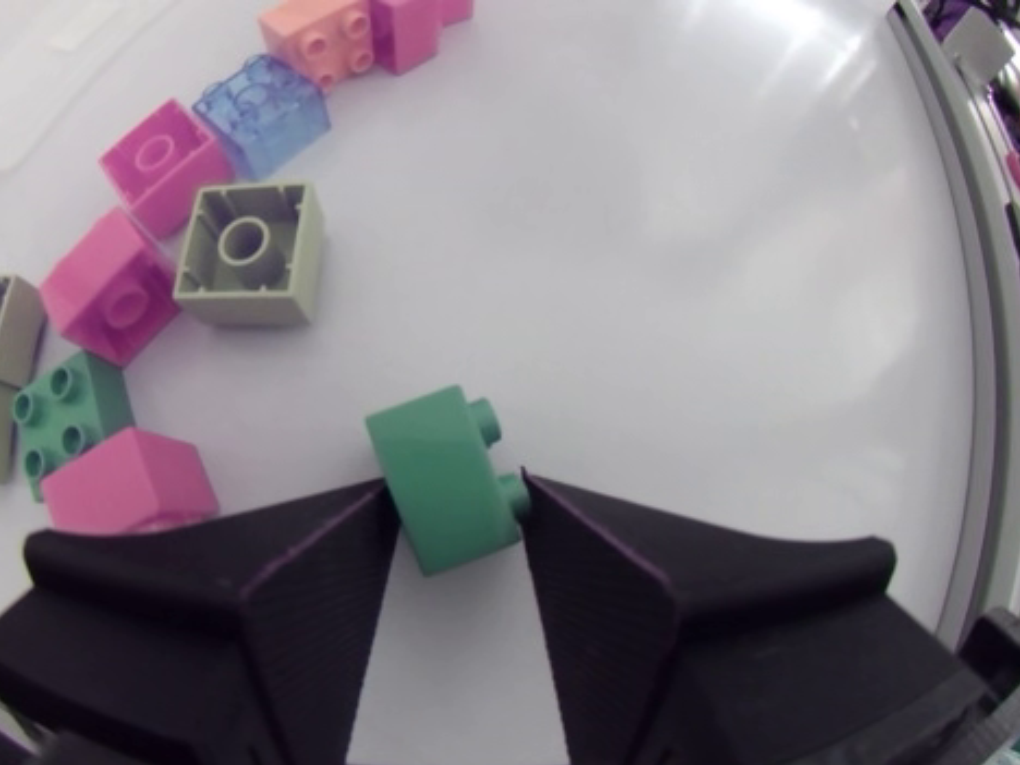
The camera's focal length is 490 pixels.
From one end to the other, the green duplo brick at (441, 463) is roughly 3.1 cm.
The width of the green duplo brick at (441, 463) is 1.9 cm.
